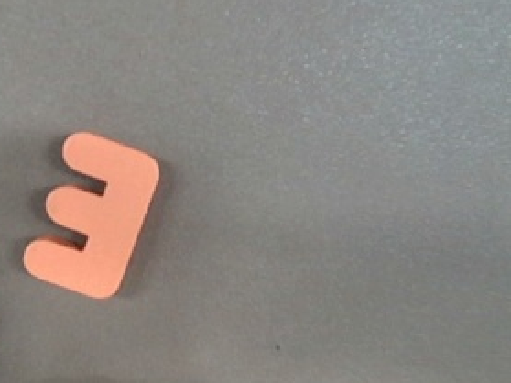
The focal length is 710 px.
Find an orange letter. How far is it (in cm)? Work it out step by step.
Location: (108, 217)
Edge pixels: (66, 288), (118, 143)
Span in the image = √((118 − 66)² + (288 − 143)²) = 154 px
Physical span ≈ 3.1 cm
Distance = focal length × physical span ÷ span in the image = 710 × 3.1 ÷ 154 = 14.3 cm
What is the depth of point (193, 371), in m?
0.155
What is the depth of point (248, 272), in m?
0.154
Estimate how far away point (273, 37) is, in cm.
14.9
